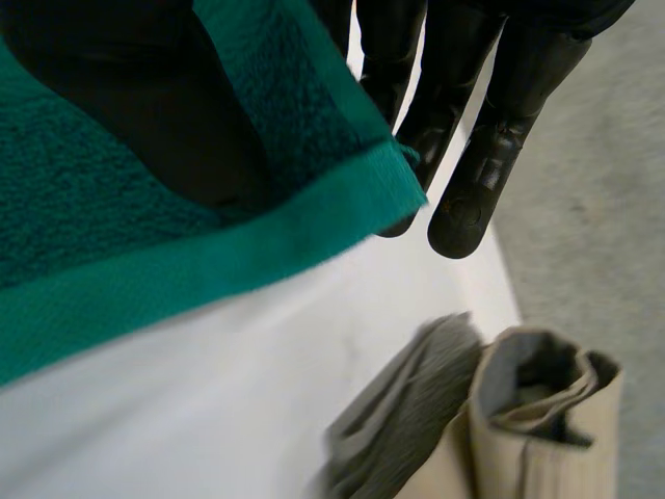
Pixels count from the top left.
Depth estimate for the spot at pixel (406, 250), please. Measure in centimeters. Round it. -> The depth is 35 cm.
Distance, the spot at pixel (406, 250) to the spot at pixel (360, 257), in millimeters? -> Looks like 73 mm.
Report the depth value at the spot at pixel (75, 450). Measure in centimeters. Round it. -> Estimated at 14 cm.
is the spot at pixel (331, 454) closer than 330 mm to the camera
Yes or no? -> yes
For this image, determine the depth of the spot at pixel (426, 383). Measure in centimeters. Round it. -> I'd estimate 26 cm.
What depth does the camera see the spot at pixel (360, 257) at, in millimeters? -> That's 295 mm.
